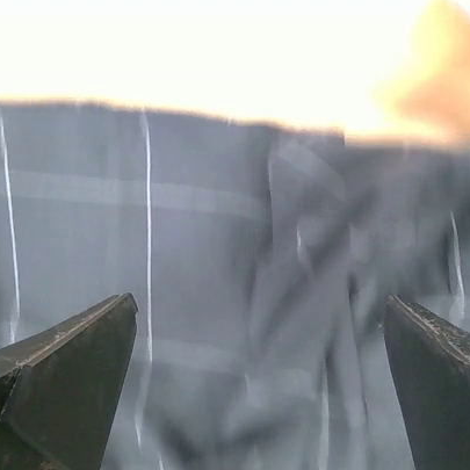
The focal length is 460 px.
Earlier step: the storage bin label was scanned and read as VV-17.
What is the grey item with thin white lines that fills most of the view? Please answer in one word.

Cloth.

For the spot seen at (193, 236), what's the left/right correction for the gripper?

left: 1.6 inches

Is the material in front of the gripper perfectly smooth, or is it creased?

It is creased, with visible folds towards the right side.

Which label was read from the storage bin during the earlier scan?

The label was VV-17.

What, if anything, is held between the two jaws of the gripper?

Nothing appears to be held between the jaws, which are apart.

